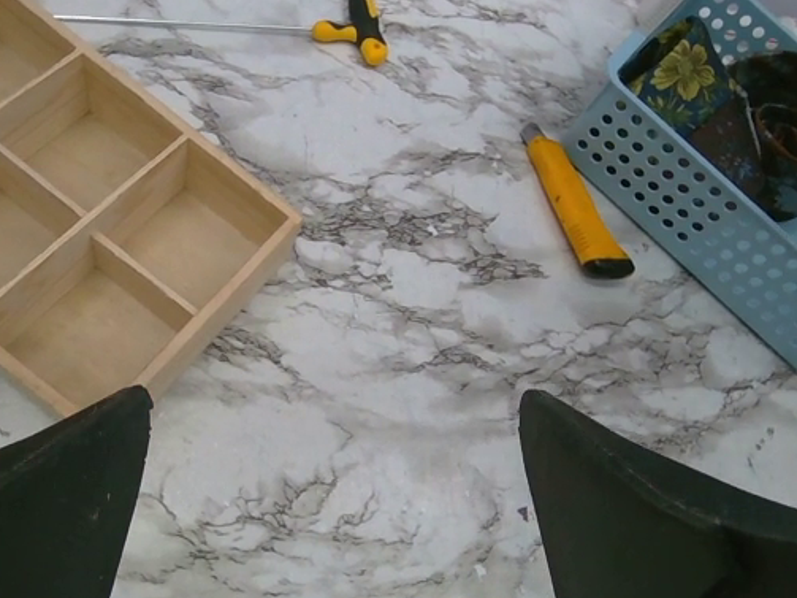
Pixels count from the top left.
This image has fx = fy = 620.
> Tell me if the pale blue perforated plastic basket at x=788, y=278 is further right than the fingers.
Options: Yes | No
Yes
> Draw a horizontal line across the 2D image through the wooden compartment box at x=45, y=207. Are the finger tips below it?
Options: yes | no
yes
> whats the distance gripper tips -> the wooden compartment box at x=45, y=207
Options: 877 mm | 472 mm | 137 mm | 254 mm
254 mm
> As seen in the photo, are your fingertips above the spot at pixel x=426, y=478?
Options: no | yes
yes
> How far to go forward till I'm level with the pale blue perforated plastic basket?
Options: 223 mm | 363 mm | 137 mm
223 mm
